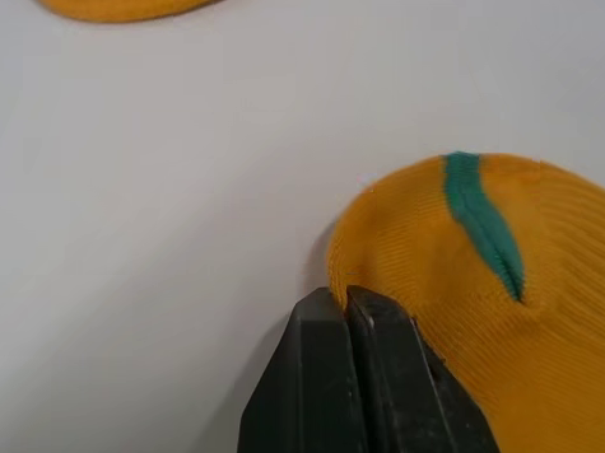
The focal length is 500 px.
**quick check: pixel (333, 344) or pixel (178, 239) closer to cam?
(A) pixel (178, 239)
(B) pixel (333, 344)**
B

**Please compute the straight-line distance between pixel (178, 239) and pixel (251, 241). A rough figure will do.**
16 millimetres

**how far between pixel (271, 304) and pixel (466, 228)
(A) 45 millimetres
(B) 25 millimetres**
A

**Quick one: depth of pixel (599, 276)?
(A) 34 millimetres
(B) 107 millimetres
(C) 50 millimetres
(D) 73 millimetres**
B

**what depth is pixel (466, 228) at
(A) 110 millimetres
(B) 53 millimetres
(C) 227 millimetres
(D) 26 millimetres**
A

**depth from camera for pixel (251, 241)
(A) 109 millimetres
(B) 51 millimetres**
A

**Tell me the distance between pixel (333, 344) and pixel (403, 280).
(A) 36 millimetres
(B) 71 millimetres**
A

